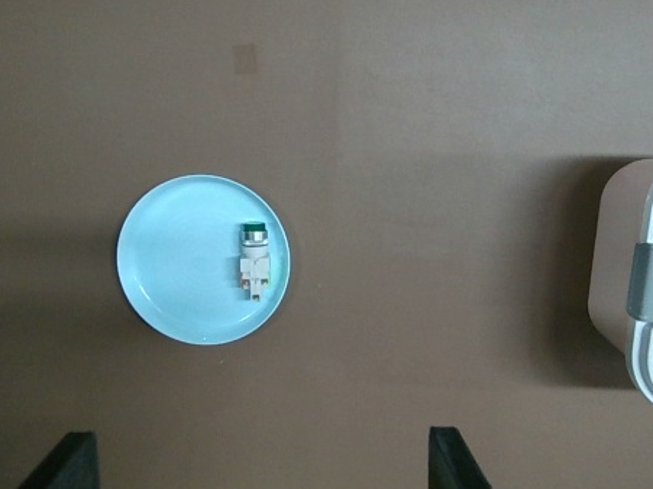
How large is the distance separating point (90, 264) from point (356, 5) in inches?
15.62

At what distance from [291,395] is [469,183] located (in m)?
0.308

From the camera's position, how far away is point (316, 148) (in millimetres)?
592

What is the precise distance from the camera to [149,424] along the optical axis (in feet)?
2.110

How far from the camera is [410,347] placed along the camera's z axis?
63.4cm

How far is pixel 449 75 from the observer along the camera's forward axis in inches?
22.92

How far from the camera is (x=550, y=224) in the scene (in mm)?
613

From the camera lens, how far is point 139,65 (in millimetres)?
571

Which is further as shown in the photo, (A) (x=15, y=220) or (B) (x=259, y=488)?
(B) (x=259, y=488)

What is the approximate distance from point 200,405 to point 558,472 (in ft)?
1.380

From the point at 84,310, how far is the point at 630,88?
633 millimetres

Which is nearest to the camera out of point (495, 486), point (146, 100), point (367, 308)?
point (146, 100)

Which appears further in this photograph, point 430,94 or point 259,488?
point 259,488

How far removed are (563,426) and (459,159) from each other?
0.329 metres

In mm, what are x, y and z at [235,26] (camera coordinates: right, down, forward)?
(-94, -224, 567)

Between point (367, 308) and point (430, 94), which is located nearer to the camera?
point (430, 94)

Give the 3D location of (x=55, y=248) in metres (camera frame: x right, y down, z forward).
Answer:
(-0.298, 0.004, 0.603)

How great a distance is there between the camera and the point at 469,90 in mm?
586

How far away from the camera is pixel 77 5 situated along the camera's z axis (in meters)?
0.559

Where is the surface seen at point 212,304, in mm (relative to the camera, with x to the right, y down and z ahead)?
(-126, 66, 614)

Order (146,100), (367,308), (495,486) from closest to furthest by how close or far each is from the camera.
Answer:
(146,100), (367,308), (495,486)

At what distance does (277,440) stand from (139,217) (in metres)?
0.298

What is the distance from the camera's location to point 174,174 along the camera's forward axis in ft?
1.945
